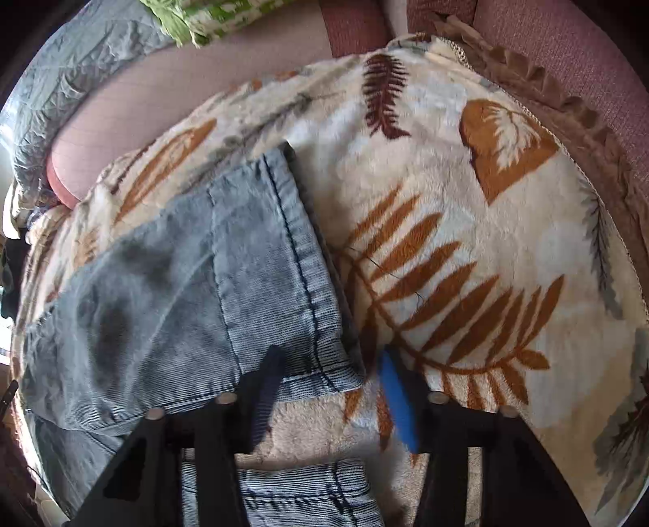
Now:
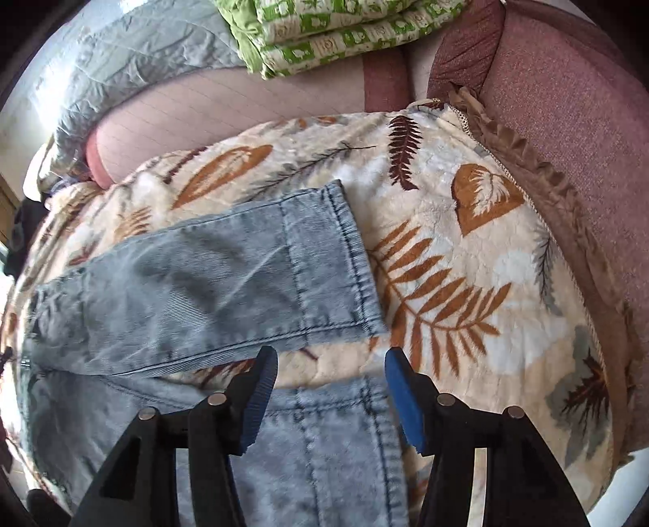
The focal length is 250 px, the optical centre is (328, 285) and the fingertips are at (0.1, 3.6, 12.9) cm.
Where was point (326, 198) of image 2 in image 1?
[263, 172]
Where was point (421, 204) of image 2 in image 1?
[417, 158]
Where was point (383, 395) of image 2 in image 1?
[361, 492]
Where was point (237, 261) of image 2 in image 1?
[160, 284]
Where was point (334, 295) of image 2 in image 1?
[277, 330]
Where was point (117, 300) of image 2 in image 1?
[74, 344]
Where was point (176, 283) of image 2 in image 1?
[103, 326]
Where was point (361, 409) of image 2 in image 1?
[330, 506]
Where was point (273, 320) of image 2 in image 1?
[201, 373]
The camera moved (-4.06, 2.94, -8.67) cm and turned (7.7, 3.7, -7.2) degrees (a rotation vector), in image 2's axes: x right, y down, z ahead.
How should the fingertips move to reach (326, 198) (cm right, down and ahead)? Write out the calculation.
Match in image 1: (263, 172)
Lens distortion: large, but it mostly cancels out here
Without the rotation = (263, 172) rotated by (-7.7, -3.7, 7.2) degrees = (262, 201)
Disparity in x = 262 - 326 = -64 px
Pixels from centre = 262 - 328 = -66 px
Depth = (focal length * move right - pixels from centre * move ahead) / disparity = (250 * (-4.06) - (-66) * (-8.67)) / (-64) = (-1015 - 572.22) / (-64) = -1587.22 / (-64) = 24.8 cm
Right of the camera: about -0.2 cm
Down from the camera: about -9.0 cm
From the fingertips = (right, down, depth) - fingertips = (-0.2, -9.0, 24.8) - (0.1, 3.6, 12.9) = (-0.3, -12.6, 11.9) cm
Is that point where the fingertips would close? no
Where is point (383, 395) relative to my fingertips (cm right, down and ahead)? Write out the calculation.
Match in image 1: (361, 492)
Lens distortion: too large to triangulate
Estimated depth: about 15.9 cm
Right of the camera: about 3.8 cm
Down from the camera: about 7.6 cm
From the fingertips = (right, down, depth) - fingertips = (3.8, 7.6, 15.9) - (0.1, 3.6, 12.9) = (3.7, 4.0, 3.0) cm
Is that point where the fingertips would close? no
